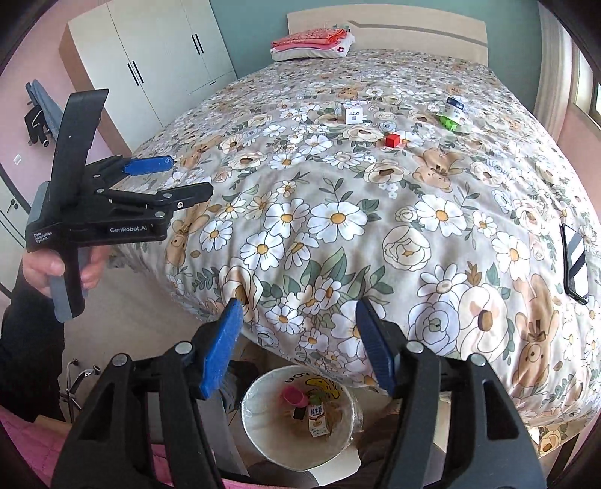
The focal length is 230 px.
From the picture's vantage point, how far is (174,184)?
51.0 centimetres

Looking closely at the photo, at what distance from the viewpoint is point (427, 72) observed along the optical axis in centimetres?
82.3

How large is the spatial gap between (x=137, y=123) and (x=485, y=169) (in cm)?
230.5

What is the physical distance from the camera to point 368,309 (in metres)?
0.104

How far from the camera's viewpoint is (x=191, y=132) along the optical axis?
2.460 feet

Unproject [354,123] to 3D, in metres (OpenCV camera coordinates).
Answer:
(0.140, -0.306, 0.506)

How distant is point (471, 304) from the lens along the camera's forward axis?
0.654ft

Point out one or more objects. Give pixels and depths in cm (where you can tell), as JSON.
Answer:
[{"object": "milk carton", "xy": [317, 419], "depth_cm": 51.0}, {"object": "white wardrobe", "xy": [150, 64]}, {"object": "white trash bin", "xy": [263, 433], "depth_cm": 40.9}, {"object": "pink cup", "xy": [294, 396], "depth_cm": 56.4}]

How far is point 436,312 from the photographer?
8.36 inches

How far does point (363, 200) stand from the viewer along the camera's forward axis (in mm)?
333

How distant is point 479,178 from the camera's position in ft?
1.028

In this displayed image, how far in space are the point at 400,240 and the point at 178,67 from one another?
8.278 ft

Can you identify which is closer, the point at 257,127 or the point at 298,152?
the point at 298,152

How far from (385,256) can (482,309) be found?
0.140 meters

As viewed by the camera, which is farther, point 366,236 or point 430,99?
point 430,99

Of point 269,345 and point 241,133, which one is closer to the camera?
point 269,345

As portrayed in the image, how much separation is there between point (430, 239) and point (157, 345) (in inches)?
48.48

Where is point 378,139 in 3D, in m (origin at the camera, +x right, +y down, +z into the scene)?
(0.177, -0.233, 0.446)
